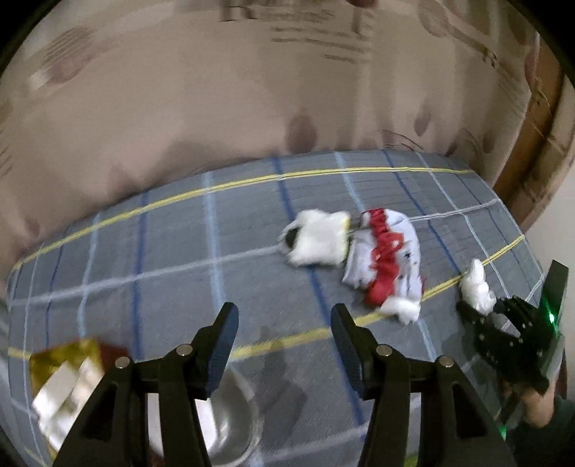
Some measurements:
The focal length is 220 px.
**Which object lies further away from the lens, the spot at 402,152 or the spot at 298,254?**
spot at 402,152

**The spot at 201,394 closer than the spot at 288,186? True or false?**
true

**What's the distance to the spot at 432,234 from the camera position? Measure in mm.**
271

**i need the depth for the spot at 335,202
Measure in mm.**
295

**Would you say the spot at 216,426 lies more than 100 mm from where the camera is? True or false?**
true

